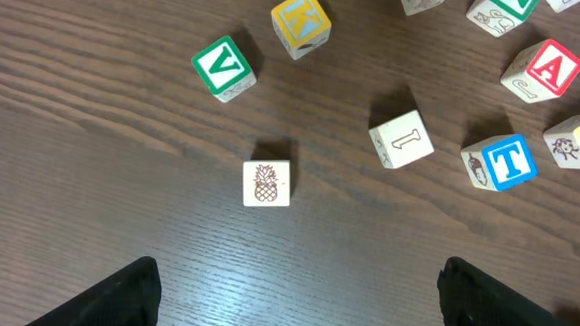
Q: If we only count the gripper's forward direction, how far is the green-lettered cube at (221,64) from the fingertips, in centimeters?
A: About 16.0 centimeters
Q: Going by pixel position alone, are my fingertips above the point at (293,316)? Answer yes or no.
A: Yes
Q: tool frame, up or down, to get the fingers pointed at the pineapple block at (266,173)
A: Down
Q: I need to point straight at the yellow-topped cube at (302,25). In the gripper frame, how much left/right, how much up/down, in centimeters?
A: 0.4 centimeters right, 4.9 centimeters up
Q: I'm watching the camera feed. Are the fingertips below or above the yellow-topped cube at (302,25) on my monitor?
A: Below
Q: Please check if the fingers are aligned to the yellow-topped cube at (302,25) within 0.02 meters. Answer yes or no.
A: No
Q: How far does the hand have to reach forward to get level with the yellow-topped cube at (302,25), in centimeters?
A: About 17.2 centimeters
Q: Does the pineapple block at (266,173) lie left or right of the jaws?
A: Left
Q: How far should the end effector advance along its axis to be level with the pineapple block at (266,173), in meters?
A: About 0.129 meters
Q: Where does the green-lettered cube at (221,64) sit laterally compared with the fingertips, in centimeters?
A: 4.8 centimeters left
